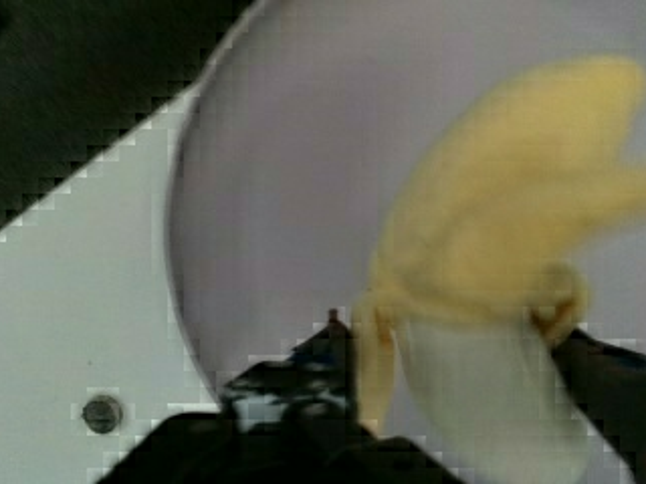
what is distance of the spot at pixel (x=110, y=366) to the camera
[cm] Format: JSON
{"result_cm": 24.4}
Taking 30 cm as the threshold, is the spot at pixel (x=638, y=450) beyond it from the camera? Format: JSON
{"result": false}
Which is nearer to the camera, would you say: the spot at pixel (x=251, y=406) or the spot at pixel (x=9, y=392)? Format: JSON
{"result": "spot at pixel (x=251, y=406)"}
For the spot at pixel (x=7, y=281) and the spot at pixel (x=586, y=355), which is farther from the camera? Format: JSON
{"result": "spot at pixel (x=7, y=281)"}
